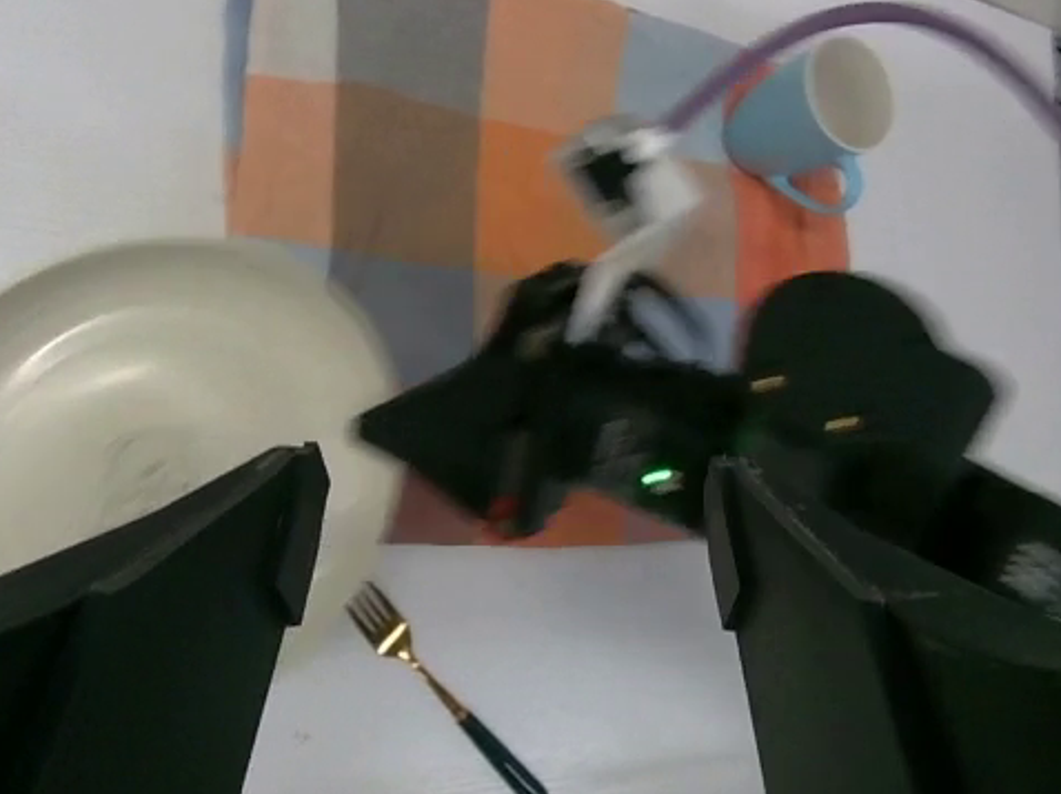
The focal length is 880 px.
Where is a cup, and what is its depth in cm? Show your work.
Pixel: (822, 112)
Opposite edges: (775, 187), (863, 43)
Apparent size = sqrt((863 - 775)^2 + (187 - 43)^2) = 169 px
True size ≈ 11.5 cm
Distance = focal length * true size / apparent size = 880 * 11.5 / 169 = 59.9 cm
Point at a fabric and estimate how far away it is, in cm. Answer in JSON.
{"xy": [407, 85], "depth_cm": 54.1}
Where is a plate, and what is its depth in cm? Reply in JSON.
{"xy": [127, 373], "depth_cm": 32.6}
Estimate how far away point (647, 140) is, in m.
0.295
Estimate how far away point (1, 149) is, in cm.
45.1
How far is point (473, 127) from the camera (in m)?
0.562
